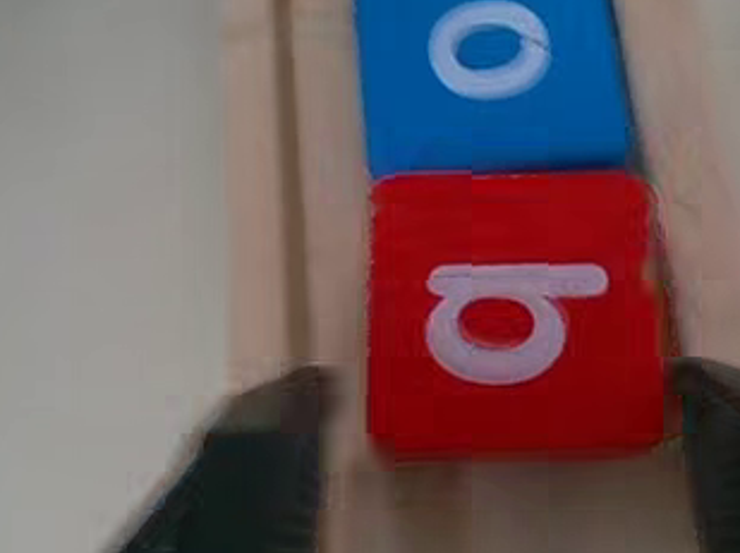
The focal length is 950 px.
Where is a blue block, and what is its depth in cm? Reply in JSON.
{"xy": [489, 56], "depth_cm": 11.5}
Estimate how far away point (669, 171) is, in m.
0.12
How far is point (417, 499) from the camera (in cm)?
10.9
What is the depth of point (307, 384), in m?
0.11
